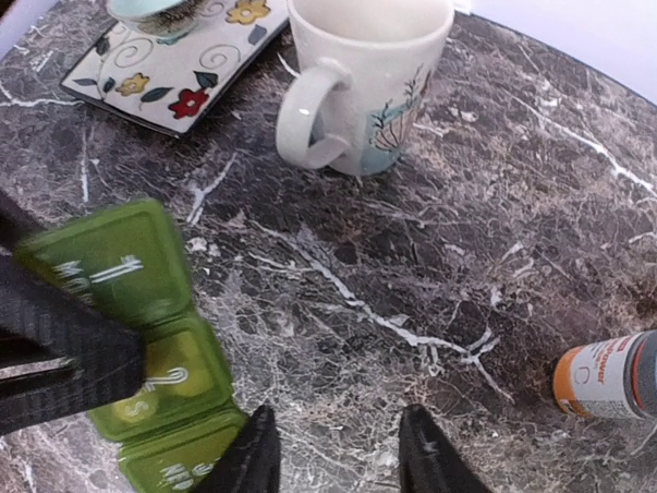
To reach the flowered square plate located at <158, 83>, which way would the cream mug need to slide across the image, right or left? left
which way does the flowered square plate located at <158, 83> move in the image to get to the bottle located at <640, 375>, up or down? down
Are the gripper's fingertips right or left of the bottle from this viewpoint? left
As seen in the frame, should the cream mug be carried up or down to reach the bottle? down
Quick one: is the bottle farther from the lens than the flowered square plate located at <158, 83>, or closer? closer
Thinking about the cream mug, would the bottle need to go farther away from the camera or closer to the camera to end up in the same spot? farther
